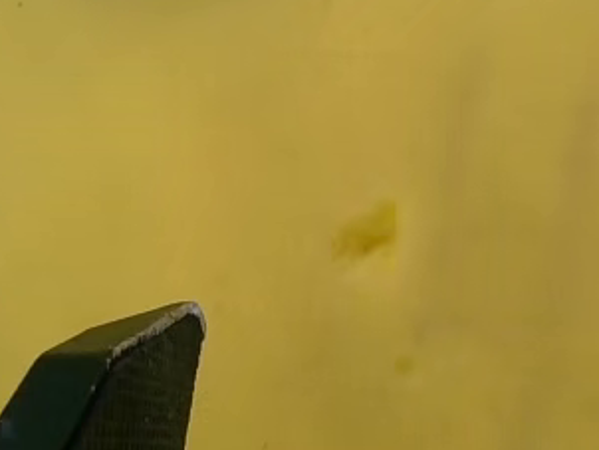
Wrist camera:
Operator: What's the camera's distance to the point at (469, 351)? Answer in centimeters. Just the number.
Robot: 16.7
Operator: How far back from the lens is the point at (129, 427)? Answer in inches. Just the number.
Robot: 3.1
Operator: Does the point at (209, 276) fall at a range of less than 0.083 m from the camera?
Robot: nope
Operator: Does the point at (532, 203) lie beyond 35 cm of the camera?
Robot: nope
